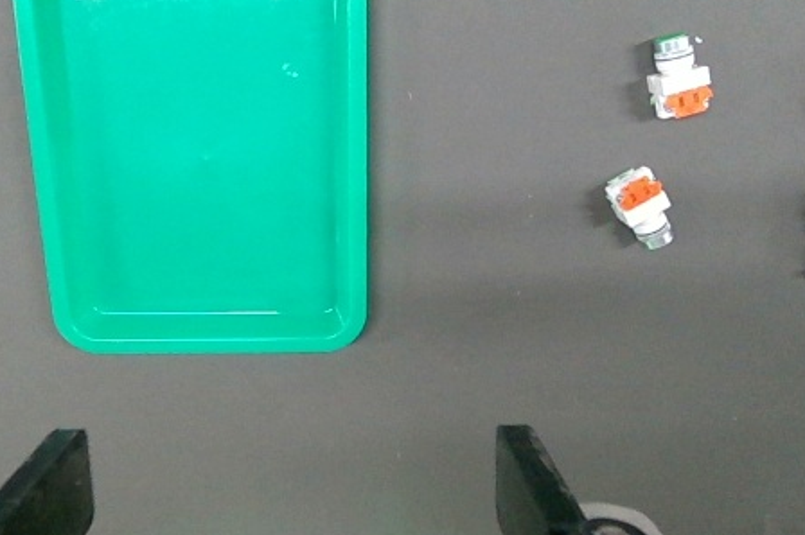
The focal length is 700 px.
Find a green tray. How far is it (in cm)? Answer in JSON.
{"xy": [202, 148], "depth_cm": 57.5}
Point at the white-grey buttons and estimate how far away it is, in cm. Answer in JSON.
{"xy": [642, 207], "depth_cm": 55.9}
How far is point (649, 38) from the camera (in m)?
0.55
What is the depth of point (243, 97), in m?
0.56
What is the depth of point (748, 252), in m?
0.60
